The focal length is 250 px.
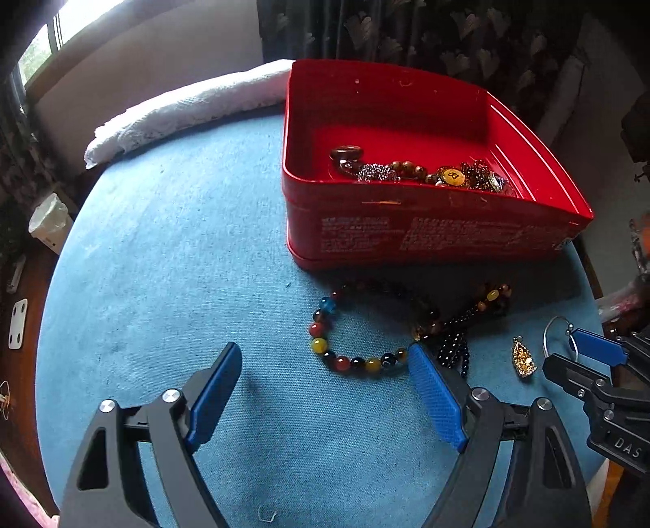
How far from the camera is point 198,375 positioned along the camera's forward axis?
0.268 feet

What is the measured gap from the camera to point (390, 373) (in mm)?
123

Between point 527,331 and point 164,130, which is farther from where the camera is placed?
point 164,130

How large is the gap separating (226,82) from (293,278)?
0.904 ft

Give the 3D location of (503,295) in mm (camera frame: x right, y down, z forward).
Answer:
(107, 11, 121)

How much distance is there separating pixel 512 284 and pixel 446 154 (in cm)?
15.5

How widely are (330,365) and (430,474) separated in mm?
87

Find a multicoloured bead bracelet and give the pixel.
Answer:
(319,345)

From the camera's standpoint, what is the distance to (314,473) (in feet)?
0.314

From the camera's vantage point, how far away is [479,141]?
0.246 m

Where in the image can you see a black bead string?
(453, 353)

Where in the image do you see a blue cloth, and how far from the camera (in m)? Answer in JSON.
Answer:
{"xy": [183, 264], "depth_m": 0.148}

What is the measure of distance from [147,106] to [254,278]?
330 millimetres

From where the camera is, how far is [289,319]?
135mm

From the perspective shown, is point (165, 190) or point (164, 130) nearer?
point (165, 190)

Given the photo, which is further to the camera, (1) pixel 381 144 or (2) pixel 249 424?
(1) pixel 381 144

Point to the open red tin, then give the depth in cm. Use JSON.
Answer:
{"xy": [406, 227], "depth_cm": 11.6}

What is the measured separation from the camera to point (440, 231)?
121mm

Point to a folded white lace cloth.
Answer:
[183, 109]

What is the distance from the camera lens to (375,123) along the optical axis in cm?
23.9

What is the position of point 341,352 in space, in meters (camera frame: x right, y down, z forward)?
(0.009, 0.040, 0.127)

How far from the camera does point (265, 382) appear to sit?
4.65 inches
